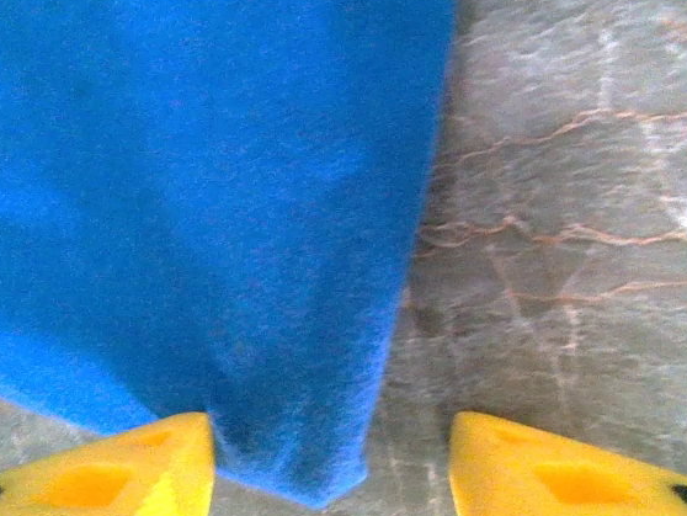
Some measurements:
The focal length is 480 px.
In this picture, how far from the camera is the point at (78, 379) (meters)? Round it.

It's about 0.12 m away.

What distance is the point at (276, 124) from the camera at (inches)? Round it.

Depth: 4 in.

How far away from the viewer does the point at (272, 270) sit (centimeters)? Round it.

Roughly 10 cm from the viewpoint.

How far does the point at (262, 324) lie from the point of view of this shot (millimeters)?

100 mm from the camera.

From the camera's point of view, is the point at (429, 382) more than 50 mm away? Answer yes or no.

yes

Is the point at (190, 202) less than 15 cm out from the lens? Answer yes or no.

yes

